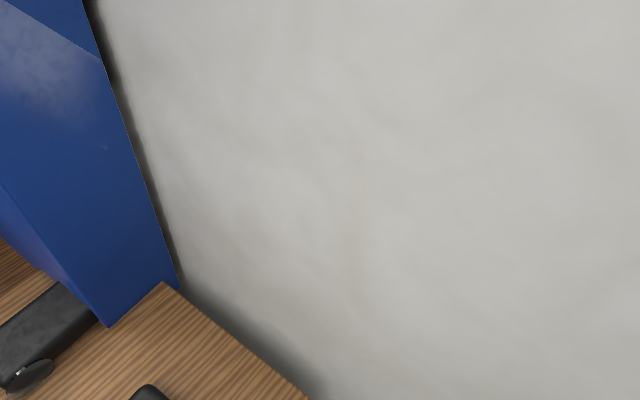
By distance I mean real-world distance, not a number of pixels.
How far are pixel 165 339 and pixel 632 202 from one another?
164.7cm

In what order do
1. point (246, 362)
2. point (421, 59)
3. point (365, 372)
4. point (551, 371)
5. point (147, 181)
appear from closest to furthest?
point (421, 59) → point (551, 371) → point (365, 372) → point (147, 181) → point (246, 362)

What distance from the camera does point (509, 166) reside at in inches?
25.63

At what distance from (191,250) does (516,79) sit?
1.508m

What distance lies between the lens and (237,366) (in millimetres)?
1699

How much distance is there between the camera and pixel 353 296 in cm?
120.3

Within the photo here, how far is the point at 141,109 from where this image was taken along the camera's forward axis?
1.267 metres

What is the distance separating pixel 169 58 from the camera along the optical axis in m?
1.014

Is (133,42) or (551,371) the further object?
(133,42)

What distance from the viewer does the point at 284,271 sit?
1.375 m

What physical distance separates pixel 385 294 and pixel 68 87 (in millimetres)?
930

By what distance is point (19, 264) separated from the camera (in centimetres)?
217.4

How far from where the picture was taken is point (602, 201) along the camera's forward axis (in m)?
0.598

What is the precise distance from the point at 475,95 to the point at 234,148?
64.5 centimetres

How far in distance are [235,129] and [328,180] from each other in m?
0.268

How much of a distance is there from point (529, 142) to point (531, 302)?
345mm

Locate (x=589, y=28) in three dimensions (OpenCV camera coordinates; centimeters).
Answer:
(29.7, -18.9, 48.1)

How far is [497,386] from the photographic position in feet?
3.443

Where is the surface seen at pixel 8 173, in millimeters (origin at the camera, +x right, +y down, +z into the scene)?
(-749, -64, 1051)

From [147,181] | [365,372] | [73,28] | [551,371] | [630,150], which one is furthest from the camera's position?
[147,181]

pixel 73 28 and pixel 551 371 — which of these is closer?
pixel 551 371

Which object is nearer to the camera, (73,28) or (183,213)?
(73,28)

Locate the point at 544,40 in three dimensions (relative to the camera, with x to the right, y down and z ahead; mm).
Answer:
(265, -188, 516)
